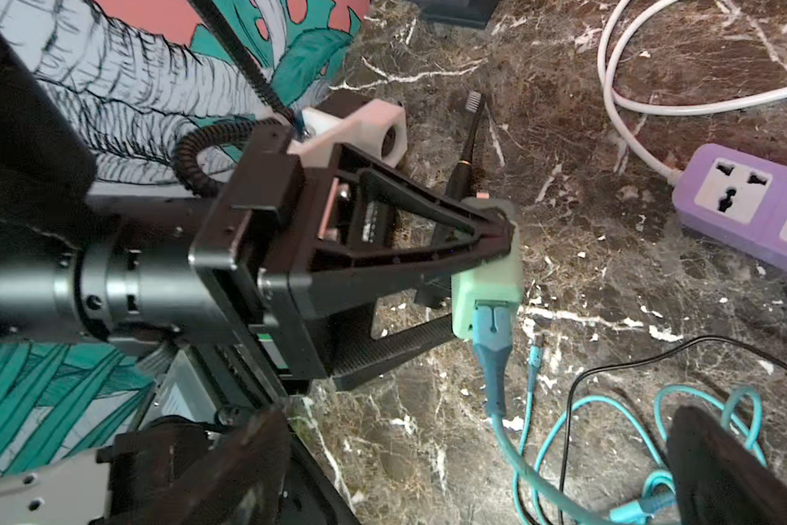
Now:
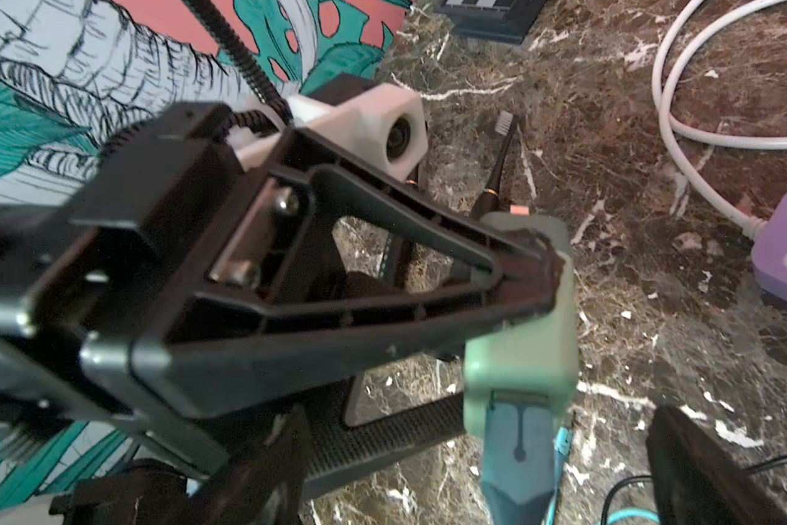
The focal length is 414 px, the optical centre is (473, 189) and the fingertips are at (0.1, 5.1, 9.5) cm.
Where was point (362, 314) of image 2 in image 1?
[404, 257]
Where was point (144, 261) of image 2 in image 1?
[276, 229]
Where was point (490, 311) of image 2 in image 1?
[475, 254]
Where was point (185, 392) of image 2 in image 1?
[312, 302]
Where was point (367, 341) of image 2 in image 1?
[410, 271]
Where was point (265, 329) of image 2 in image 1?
[354, 265]
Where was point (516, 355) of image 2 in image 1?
[488, 279]
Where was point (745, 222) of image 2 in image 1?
[669, 173]
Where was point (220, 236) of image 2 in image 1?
[316, 214]
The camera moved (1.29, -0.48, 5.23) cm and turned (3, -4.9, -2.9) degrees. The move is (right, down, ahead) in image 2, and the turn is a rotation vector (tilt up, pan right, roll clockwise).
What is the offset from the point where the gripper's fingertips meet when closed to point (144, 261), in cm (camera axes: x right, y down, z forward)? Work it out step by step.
In image 1: (276, 229)
Lens distortion: small
Corrected for the turn = (276, 229) rotated by (-3, 4.9, 2.9) degrees = (315, 240)
Shift in x = 315 - 144 = 171 px
Pixels from centre = 315 - 473 = -158 px
Depth = (focal length * move right - pixels from centre * move ahead) / shift = (414 * 1.29 - (-158) * 5.23) / 171 = (534.06 - (-826.34)) / 171 = 1360.4 / 171 = 8.0 cm
Right of the camera = (x - centre x) * depth / focal length = (144 - 473) * 8.0 / 414 = -6.4 cm
Down from the camera = (y - centre y) * depth / focal length = (261 - 189) * 8.0 / 414 = 1.4 cm
Offset = (right, down, depth) - fingertips = (-6.4, 1.4, 8.0) - (0.1, 5.1, 9.5) = (-6.5, -3.7, -1.5) cm
Between the fingers? no
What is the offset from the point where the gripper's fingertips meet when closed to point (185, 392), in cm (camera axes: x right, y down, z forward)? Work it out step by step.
In image 1: (312, 302)
Lens distortion: small
Corrected for the turn = (312, 302) rotated by (-3, 4.9, 2.9) degrees = (344, 315)
Shift in x = 344 - 185 = 159 px
Pixels from centre = 344 - 473 = -129 px
Depth = (focal length * move right - pixels from centre * move ahead) / shift = (414 * 1.29 - (-129) * 5.23) / 159 = (534.06 - (-674.67)) / 159 = 1208.73 / 159 = 7.6 cm
Right of the camera ~ -5.3 cm
Down from the camera ~ 3.5 cm
Offset = (right, down, depth) - fingertips = (-5.3, 3.5, 7.6) - (0.1, 5.1, 9.5) = (-5.4, -1.6, -1.9) cm
Between the fingers? no
